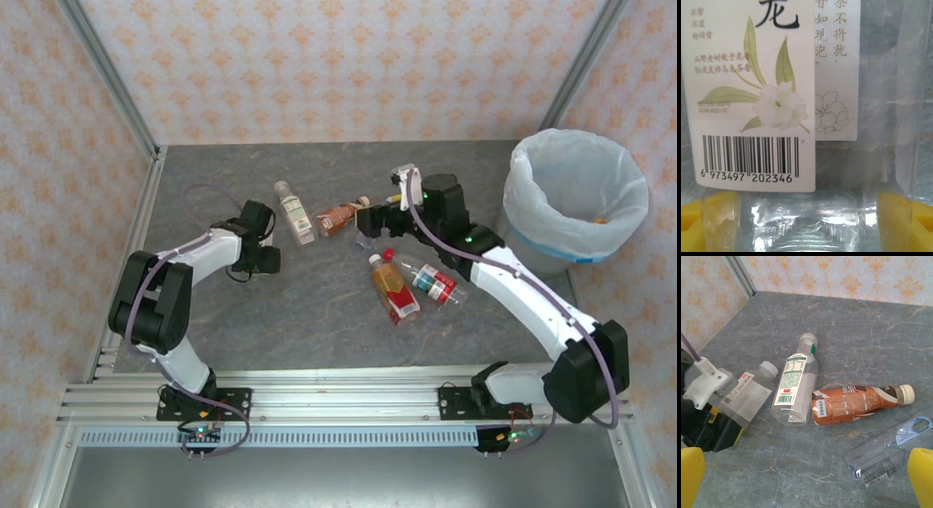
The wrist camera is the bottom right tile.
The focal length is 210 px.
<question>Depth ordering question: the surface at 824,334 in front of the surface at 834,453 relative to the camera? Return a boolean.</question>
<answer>false</answer>
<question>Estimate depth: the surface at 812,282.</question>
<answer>The surface at 812,282 sits about 23.6 inches away.</answer>
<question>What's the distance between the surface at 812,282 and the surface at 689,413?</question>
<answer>The distance is about 19.4 inches.</answer>
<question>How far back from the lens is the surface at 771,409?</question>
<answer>About 13.8 inches from the camera.</answer>
